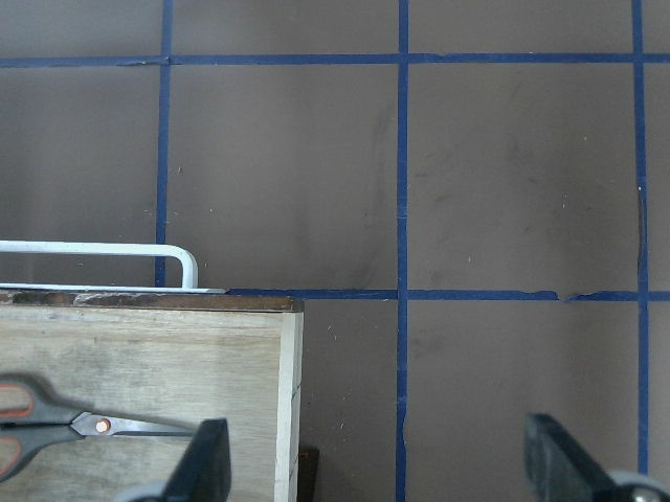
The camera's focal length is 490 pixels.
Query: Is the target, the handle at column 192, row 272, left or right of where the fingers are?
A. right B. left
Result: B.
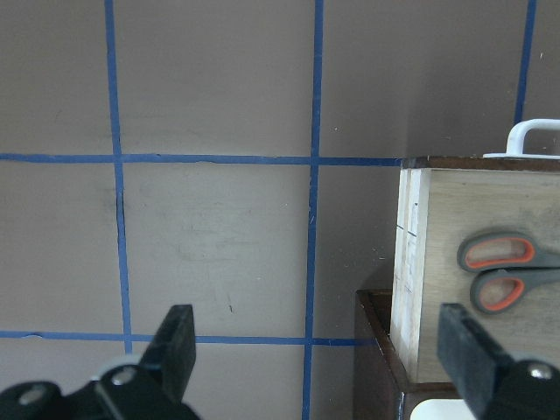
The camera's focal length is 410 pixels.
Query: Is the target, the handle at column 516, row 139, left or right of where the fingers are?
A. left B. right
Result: B.
